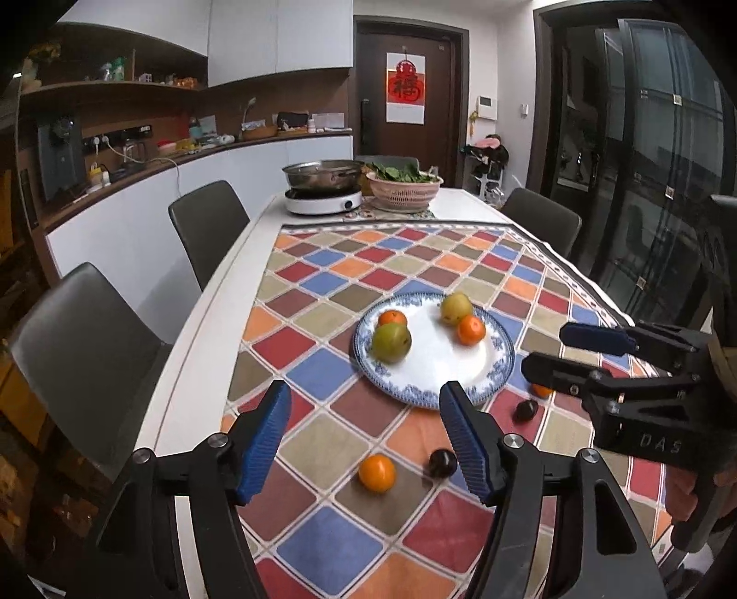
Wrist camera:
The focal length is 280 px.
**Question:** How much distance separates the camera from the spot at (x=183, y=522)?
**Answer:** Measured from the camera, the spot at (x=183, y=522) is 171mm away.

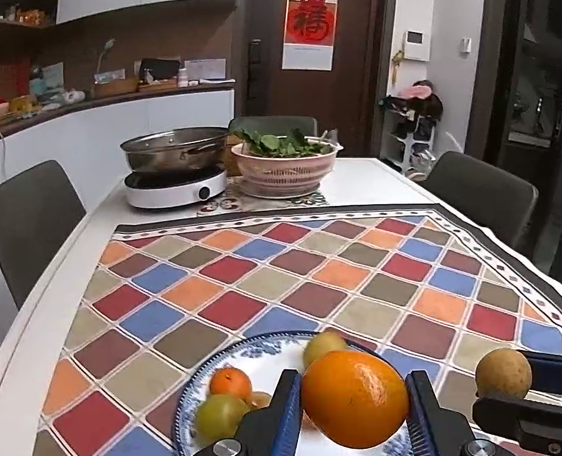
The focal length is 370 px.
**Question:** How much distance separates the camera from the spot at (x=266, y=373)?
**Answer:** Measured from the camera, the spot at (x=266, y=373) is 343mm away.

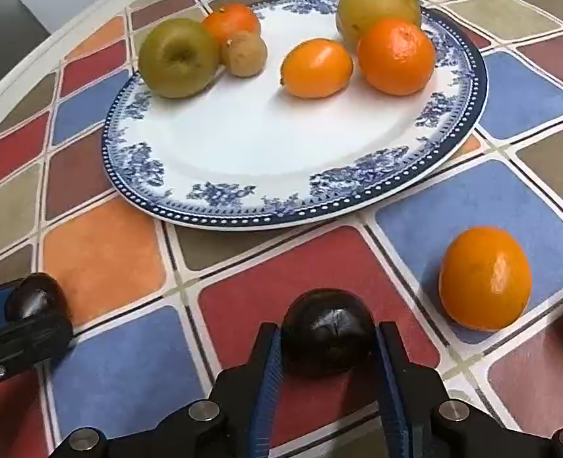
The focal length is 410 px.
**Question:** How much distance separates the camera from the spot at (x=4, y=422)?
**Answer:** Measured from the camera, the spot at (x=4, y=422) is 136mm away.

